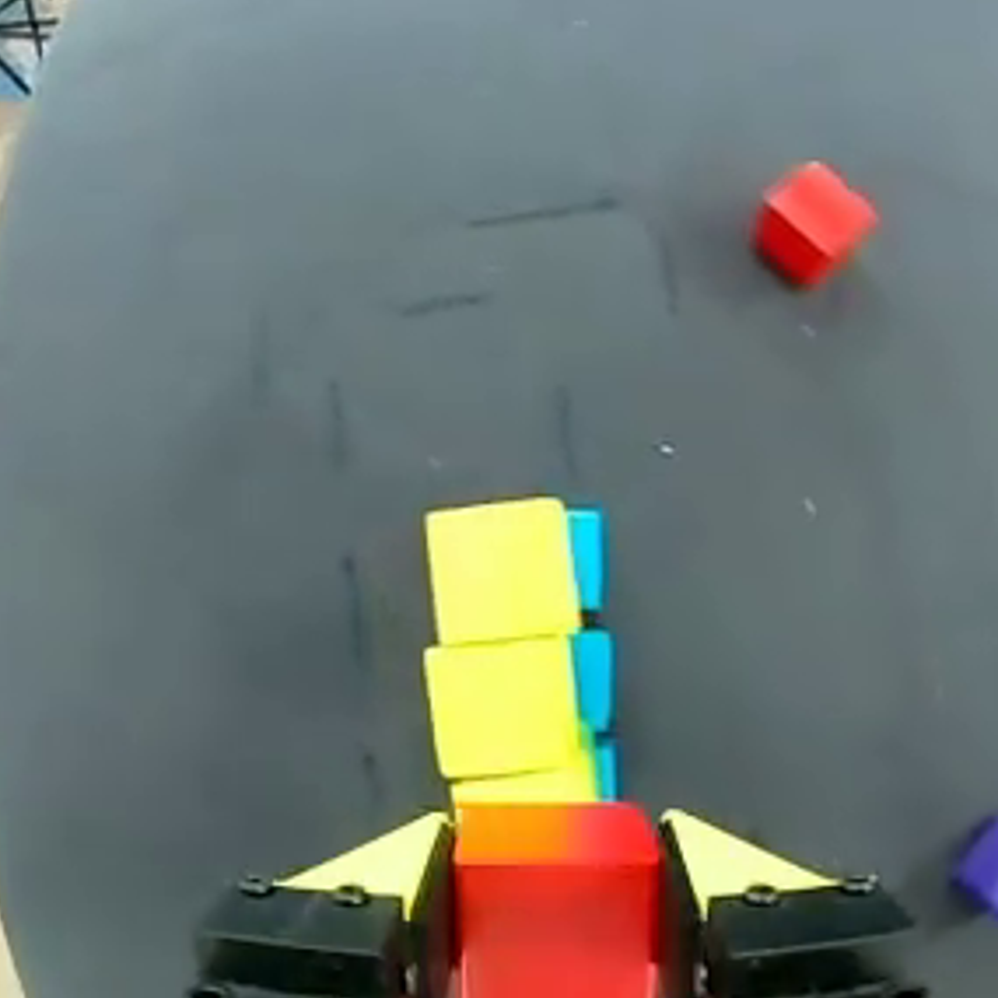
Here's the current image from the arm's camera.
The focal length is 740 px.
How wide must the gripper open to fit around the yellow cube seen at (499, 562)? I need it in cm. 3
Order the yellow cube seen at (499, 562) and the red cube seen at (817, 215) by distance to the camera: which is closest? yellow cube
Estimate the distance that separates the red cube seen at (817, 215) and the yellow cube seen at (499, 562). I need it in cm. 17
